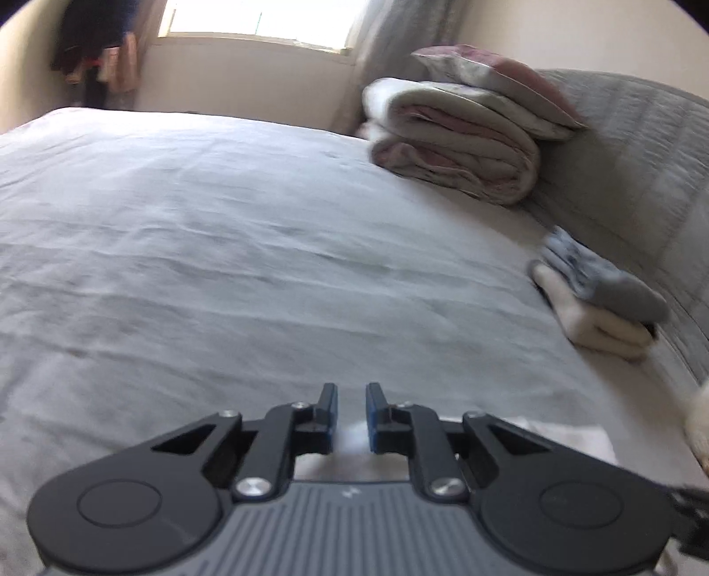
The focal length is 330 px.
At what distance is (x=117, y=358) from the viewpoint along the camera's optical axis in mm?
172

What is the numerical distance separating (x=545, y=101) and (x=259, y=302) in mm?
986

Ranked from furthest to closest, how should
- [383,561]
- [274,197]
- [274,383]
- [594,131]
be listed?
1. [594,131]
2. [274,197]
3. [274,383]
4. [383,561]

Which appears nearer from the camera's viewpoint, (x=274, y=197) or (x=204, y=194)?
(x=204, y=194)

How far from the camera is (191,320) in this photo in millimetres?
220

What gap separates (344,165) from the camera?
726mm

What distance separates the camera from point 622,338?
0.332 m

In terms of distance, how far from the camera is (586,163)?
28.71 inches

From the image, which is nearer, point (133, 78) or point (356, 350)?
point (356, 350)

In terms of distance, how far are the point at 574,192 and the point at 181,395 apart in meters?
1.038

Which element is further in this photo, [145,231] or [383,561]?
[145,231]

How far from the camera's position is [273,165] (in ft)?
1.925

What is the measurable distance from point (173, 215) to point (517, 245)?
0.581 metres

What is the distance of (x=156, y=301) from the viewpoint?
22.2 cm

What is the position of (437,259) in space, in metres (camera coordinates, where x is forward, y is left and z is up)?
(0.414, -0.112, 0.068)

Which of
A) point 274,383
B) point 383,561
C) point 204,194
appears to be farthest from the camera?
point 204,194

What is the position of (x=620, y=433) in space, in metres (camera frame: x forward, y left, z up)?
(0.234, -0.273, -0.121)

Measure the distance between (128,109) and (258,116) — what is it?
948 mm

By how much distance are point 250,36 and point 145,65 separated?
744 millimetres

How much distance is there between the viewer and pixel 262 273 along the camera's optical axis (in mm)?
289

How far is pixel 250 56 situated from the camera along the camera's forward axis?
1.621 m

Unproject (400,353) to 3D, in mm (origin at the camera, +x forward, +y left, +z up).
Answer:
(254, -39, -32)

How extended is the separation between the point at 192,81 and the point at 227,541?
96.43 inches
